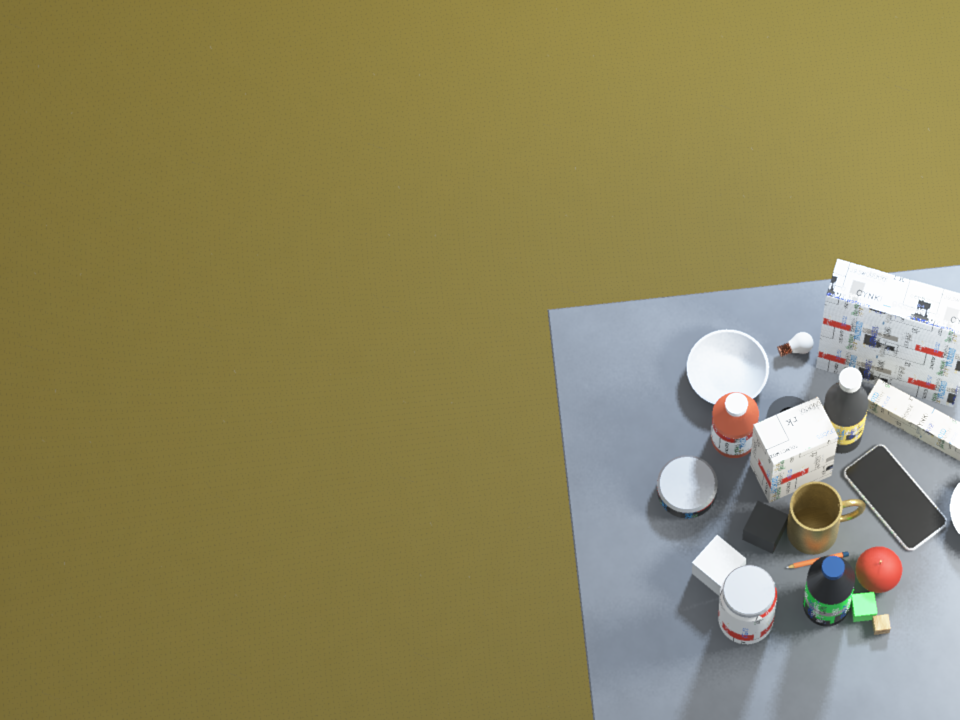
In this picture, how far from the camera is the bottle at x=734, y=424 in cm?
439cm
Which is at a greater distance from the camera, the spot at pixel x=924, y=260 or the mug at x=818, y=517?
the spot at pixel x=924, y=260
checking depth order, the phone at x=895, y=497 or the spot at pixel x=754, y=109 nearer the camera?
the phone at x=895, y=497
